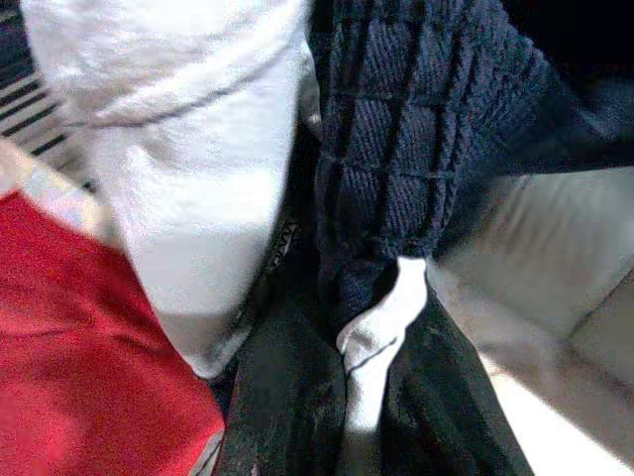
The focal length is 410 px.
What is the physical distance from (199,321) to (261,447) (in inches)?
1.14

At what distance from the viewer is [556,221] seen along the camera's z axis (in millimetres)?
498

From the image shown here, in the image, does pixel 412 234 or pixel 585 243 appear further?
pixel 585 243

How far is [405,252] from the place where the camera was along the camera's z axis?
0.062 metres

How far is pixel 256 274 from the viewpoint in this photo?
7.5 cm

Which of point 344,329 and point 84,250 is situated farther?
point 84,250

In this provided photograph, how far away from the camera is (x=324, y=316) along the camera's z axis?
0.212 ft

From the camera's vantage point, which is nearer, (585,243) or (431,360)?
(431,360)

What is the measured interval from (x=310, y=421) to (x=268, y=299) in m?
0.025

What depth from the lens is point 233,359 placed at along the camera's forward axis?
78mm

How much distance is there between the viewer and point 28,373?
0.321m

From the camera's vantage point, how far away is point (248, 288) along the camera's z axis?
7.5 cm

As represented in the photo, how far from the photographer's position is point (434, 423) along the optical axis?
0.055 m

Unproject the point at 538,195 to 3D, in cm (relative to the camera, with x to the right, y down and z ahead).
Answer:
(27.7, -5.2, 50.5)

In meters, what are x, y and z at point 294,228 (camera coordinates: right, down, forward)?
(-0.005, -0.002, 0.075)

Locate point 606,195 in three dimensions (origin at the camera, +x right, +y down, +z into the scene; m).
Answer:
(0.336, -0.049, 0.466)

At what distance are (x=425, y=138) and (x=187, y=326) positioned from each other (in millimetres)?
53

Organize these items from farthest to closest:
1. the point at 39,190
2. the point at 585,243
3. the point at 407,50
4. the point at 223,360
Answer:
the point at 585,243 > the point at 39,190 > the point at 223,360 > the point at 407,50

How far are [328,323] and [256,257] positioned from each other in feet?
0.060

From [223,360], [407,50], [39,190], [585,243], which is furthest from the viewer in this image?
[585,243]

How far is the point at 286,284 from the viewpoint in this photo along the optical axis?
6.8 centimetres
